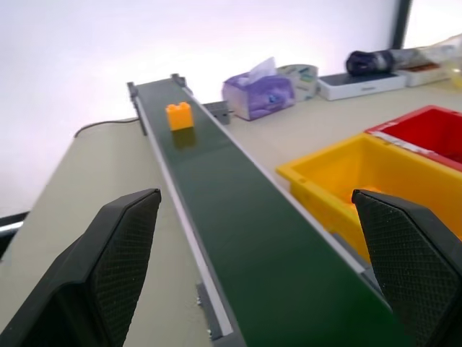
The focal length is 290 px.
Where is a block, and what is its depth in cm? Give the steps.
Pixel: (178, 113)
Edge pixels: (167, 118), (191, 113)
Size in pixels = √((191 − 167)² + (118 − 113)²) = 25 px
Real size ≈ 3.2 cm
Distance from the camera = focal length × real size / size in pixels = 290 × 3.2 / 25 = 37.1 cm
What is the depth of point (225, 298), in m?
0.16
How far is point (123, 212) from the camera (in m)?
0.07
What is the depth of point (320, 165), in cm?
28.6
